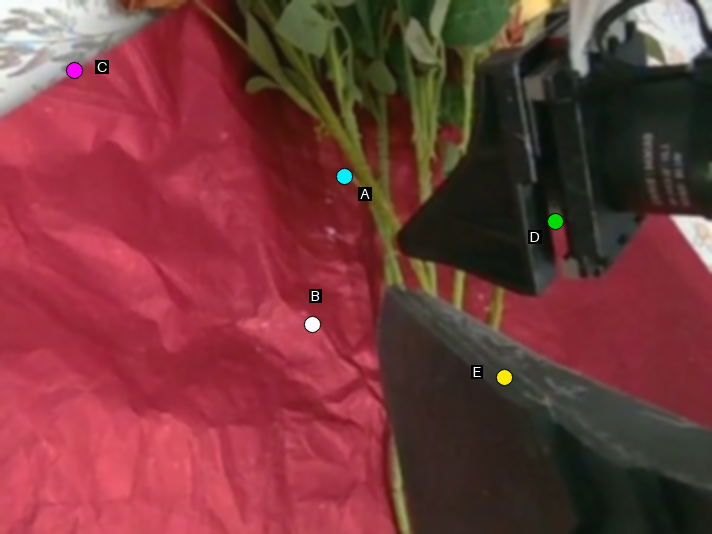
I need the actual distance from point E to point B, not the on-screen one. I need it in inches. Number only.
14.4

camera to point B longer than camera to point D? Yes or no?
yes

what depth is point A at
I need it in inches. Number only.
19.7

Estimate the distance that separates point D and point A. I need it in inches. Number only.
5.8

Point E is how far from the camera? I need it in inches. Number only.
4.2

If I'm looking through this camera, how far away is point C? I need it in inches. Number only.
16.8

